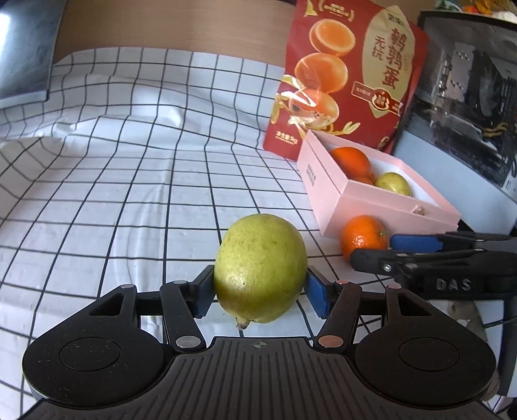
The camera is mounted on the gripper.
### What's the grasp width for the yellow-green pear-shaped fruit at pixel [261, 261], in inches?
About 2.0 inches

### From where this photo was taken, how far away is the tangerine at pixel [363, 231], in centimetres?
About 20.4 centimetres

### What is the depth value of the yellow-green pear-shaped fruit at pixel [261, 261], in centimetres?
About 11.7 centimetres

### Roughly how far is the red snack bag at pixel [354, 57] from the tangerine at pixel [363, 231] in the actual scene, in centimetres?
About 30.9 centimetres

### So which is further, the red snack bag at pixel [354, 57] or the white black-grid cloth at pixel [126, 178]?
The red snack bag

